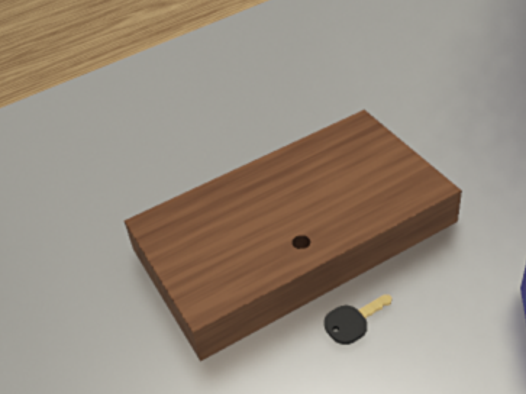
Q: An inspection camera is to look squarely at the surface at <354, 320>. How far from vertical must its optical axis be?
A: 0 degrees.
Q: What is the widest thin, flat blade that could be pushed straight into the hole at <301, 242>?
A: 12 mm.
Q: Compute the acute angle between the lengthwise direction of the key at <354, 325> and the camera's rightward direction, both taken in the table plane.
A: 32 degrees.
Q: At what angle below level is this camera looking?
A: 45 degrees.
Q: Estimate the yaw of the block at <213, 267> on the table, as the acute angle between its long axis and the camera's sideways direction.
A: 30 degrees.
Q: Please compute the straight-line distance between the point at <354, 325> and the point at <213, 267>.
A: 92 mm.
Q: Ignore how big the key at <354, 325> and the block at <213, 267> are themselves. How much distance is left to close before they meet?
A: 15 mm.
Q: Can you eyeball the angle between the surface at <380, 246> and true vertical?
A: 0 degrees.
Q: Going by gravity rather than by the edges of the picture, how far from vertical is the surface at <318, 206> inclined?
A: 90 degrees.
